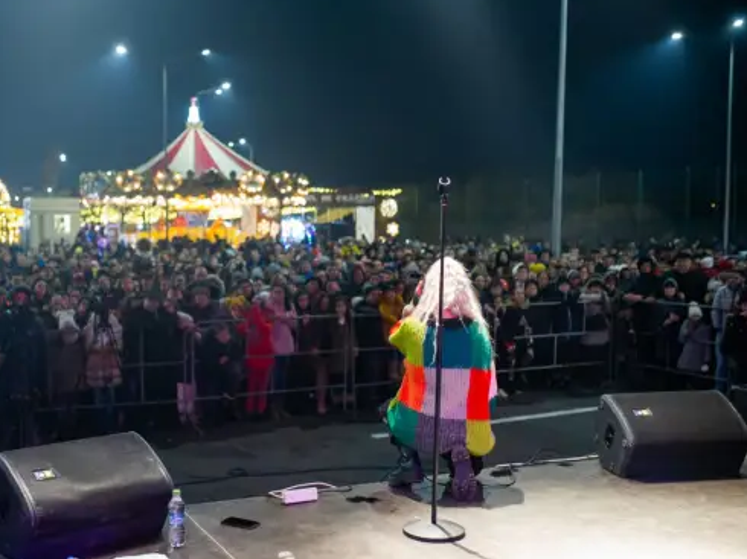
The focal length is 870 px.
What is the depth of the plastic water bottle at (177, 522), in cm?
563.3
